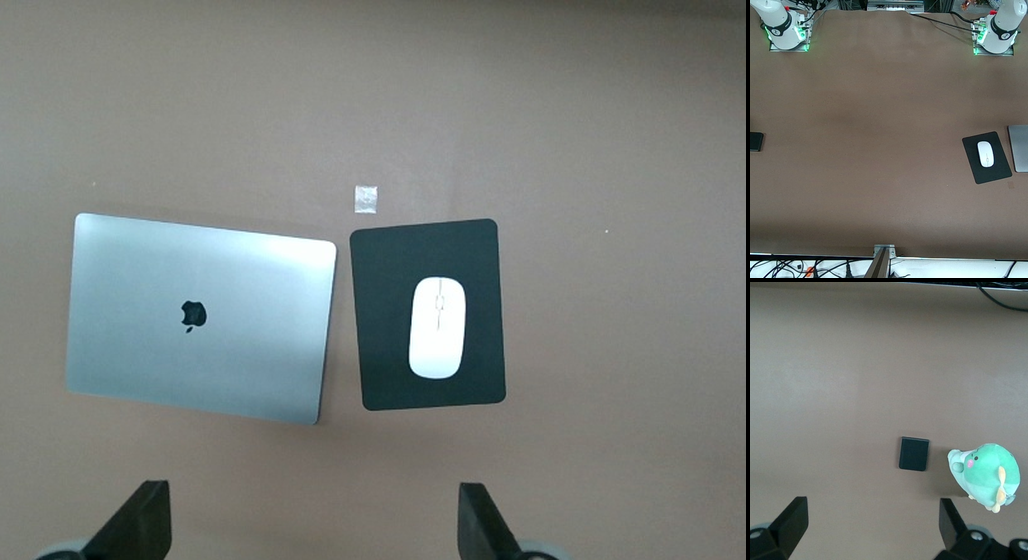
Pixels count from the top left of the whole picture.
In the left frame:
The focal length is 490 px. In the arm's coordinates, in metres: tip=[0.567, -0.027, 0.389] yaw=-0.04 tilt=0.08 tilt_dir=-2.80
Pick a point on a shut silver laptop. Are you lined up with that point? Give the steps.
Shut silver laptop: at (198, 316)
Where the gripper would land: (364, 322)
Offset right in the image ≈ -0.190 m
Offset up in the image ≈ 0.010 m
Image right, in the arm's axes = (cos(yaw), sin(yaw)) = (cos(-0.04), sin(-0.04)) = (0.999, -0.040)
Image up, in the arm's axes = (-sin(yaw), cos(yaw)) = (0.040, 0.999)
Move = offset right · image right + offset up · image up = -0.190 · (0.999, -0.040) + 0.010 · (0.040, 0.999) = (-0.189, 0.018) m
Goal = tip + move = (0.567, -0.027) + (-0.189, 0.018) = (0.378, -0.009) m
Length of the move = √((-0.189)² + 0.018²) = 0.190 m
Lined up (within 0.02 m)? 0.190 ≥ 0.02, so no
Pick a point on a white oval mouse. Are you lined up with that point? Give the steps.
White oval mouse: at (438, 328)
Where the gripper would land: (364, 322)
Offset right in the image ≈ 0.083 m
Offset up in the image ≈ -0.010 m
Image right, in the arm's axes = (cos(yaw), sin(yaw)) = (cos(-0.04), sin(-0.04)) = (0.999, -0.040)
Image up, in the arm's axes = (-sin(yaw), cos(yaw)) = (0.040, 0.999)
Move = offset right · image right + offset up · image up = 0.083 · (0.999, -0.040) + (-0.010) · (0.040, 0.999) = (0.083, -0.013) m
Goal = tip + move = (0.567, -0.027) + (0.083, -0.013) = (0.650, -0.040) m
Length of the move = √(0.083² + (-0.013)²) = 0.084 m
Lined up (within 0.02 m)? 0.084 ≥ 0.02, so no
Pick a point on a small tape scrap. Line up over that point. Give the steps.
Small tape scrap: at (367, 198)
Where the gripper would land: (364, 322)
Offset right in the image ≈ 0.007 m
Offset up in the image ≈ 0.137 m
Image right, in the arm's axes = (cos(yaw), sin(yaw)) = (cos(-0.04), sin(-0.04)) = (0.999, -0.040)
Image up, in the arm's axes = (-sin(yaw), cos(yaw)) = (0.040, 0.999)
Move = offset right · image right + offset up · image up = 0.007 · (0.999, -0.040) + 0.137 · (0.040, 0.999) = (0.012, 0.137) m
Goal = tip + move = (0.567, -0.027) + (0.012, 0.137) = (0.579, 0.110) m
Length of the move = √(0.012² + 0.137²) = 0.138 m
Lined up to begin with (within 0.02 m)? 0.138 ≥ 0.02, so no
